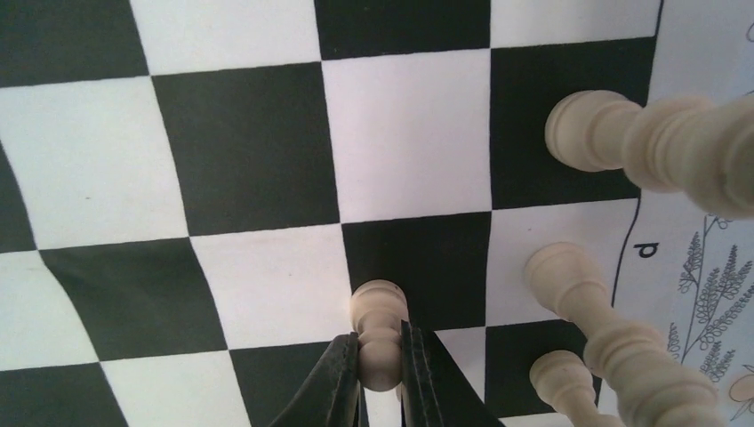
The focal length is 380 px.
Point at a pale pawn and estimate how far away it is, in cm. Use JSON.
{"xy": [666, 393], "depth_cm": 6.3}
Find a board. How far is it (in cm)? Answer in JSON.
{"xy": [268, 153], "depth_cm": 8.9}
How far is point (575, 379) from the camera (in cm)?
10.6
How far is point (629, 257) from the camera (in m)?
0.104
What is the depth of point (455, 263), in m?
0.101
